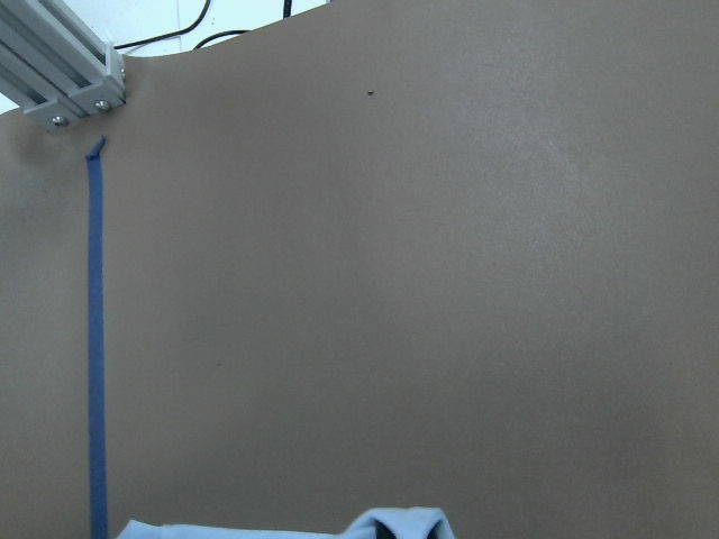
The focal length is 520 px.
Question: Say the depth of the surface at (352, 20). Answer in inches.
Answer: I'd estimate 12.9in.

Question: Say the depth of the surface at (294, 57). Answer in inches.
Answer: I'd estimate 13.0in.

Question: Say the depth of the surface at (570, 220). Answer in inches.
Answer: I'd estimate 10.0in.

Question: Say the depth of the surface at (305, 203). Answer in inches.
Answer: I'd estimate 11.6in.

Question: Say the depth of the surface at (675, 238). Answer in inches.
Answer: I'd estimate 9.4in.

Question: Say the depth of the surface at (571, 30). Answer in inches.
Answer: I'd estimate 11.3in.

